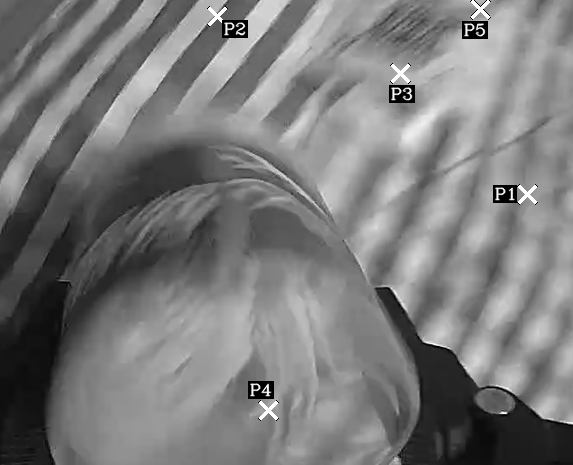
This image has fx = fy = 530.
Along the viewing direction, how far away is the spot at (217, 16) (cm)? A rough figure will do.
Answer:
19 centimeters
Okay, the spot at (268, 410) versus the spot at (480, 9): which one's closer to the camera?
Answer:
the spot at (268, 410)
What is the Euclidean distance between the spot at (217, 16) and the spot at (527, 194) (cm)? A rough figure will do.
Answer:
14 centimeters
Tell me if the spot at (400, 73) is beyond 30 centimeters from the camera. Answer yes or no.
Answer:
no
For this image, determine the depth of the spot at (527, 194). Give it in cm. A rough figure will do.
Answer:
20 centimeters
